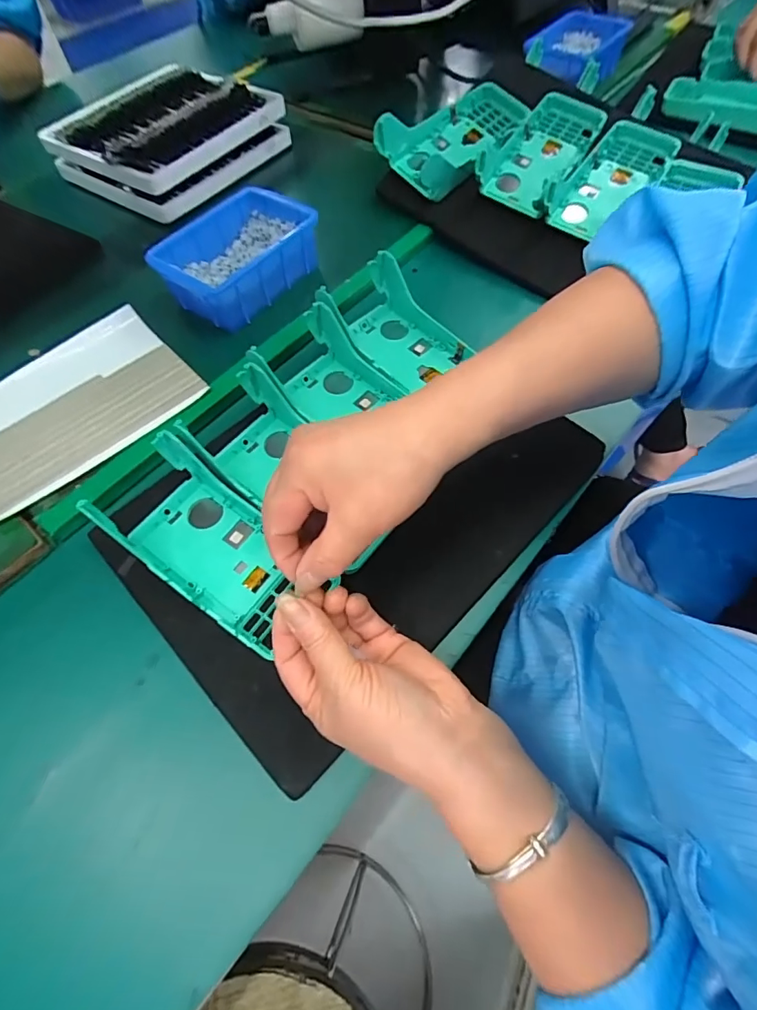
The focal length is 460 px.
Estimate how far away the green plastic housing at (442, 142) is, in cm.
51.1
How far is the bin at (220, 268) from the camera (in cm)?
46.2
